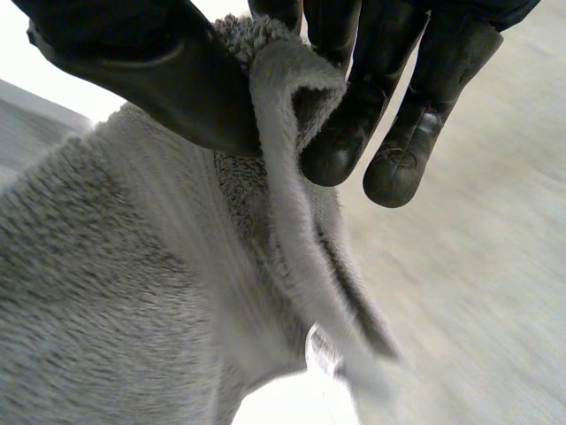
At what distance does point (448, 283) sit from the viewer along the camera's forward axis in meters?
0.553

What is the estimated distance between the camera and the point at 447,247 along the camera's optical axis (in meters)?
0.564

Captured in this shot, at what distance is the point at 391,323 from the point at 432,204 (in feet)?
0.696

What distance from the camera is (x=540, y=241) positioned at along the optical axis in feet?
1.654

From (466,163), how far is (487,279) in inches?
7.38

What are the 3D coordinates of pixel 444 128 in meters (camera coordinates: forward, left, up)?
(0.595, -0.282, 0.139)

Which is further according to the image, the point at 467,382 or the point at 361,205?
the point at 361,205

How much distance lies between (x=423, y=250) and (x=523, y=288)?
0.485 feet

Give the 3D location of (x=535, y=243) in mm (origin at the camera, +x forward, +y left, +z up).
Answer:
(507, -375, -50)

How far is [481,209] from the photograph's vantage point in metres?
0.549

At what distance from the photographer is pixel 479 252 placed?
53.9 centimetres

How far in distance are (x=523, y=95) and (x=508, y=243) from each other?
0.237 meters

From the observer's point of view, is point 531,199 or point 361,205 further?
point 361,205

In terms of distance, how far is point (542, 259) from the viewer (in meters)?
0.499

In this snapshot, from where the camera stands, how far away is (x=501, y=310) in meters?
0.512

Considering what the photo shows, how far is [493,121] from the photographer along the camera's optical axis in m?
0.561

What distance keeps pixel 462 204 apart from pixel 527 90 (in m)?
0.202

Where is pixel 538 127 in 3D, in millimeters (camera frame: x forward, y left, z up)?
(528, -395, 125)

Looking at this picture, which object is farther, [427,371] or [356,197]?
[356,197]

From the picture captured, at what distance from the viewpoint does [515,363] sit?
49.4 centimetres

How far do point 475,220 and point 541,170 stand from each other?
0.117 m
